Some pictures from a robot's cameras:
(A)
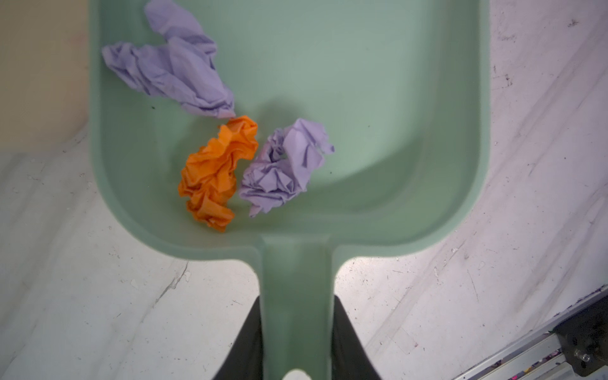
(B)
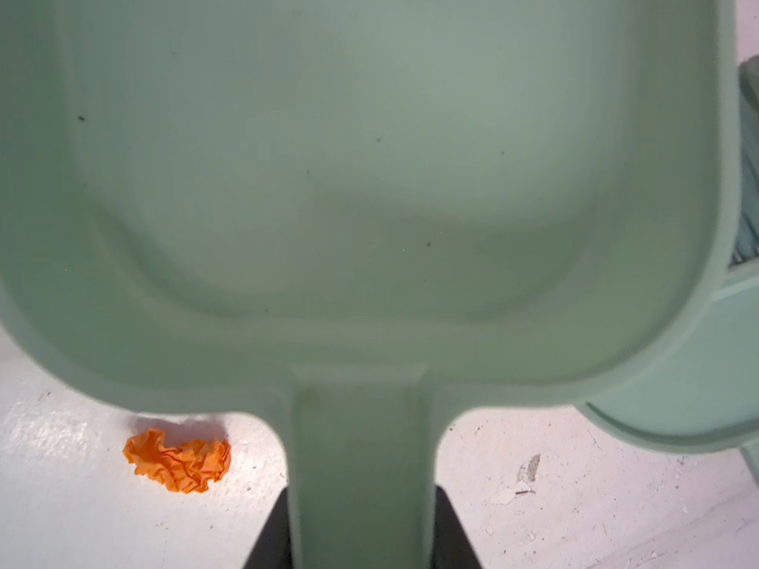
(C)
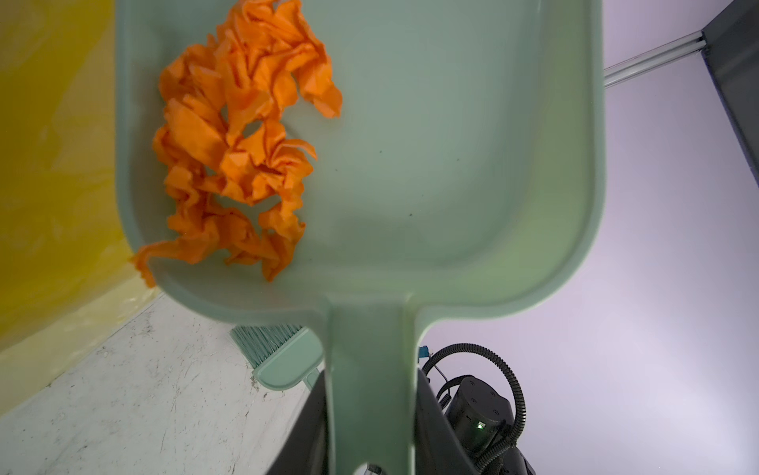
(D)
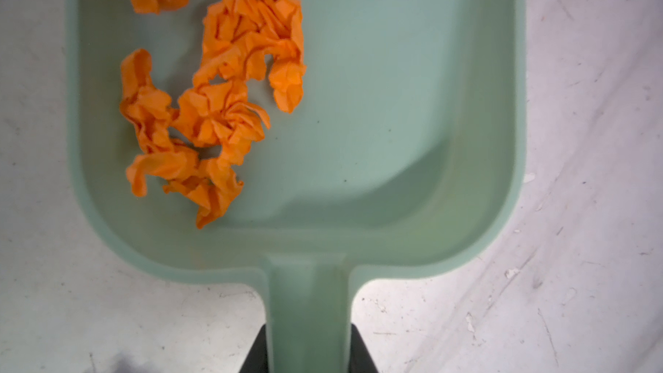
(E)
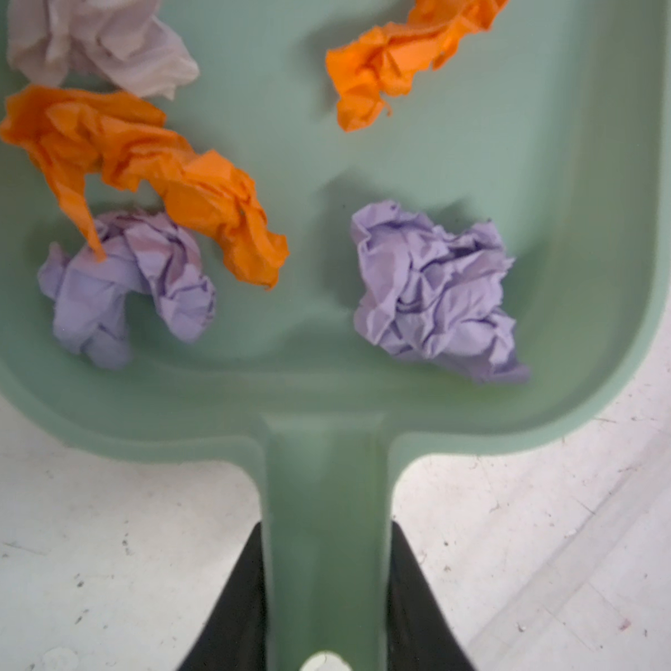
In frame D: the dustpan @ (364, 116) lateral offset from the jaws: Right by 0.9 inches.
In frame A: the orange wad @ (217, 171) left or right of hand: Left.
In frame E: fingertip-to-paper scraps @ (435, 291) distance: 2.5 inches.
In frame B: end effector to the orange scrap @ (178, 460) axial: 3.0 inches.
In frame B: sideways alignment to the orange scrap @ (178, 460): Left by 3.3 inches.
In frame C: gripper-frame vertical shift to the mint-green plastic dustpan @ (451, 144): Up by 2.8 inches.
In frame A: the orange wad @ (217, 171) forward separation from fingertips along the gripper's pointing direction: 0.8 inches.
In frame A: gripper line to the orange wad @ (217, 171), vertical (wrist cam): Up by 2.1 inches.
